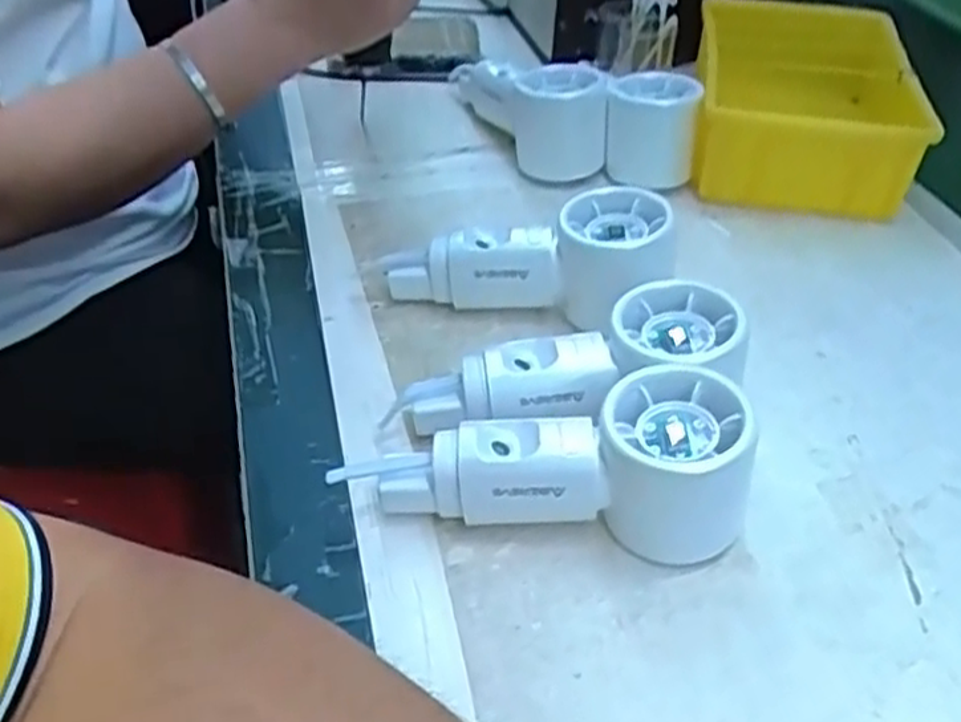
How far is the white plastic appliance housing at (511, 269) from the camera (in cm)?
47.3
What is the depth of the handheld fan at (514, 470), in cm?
35.4
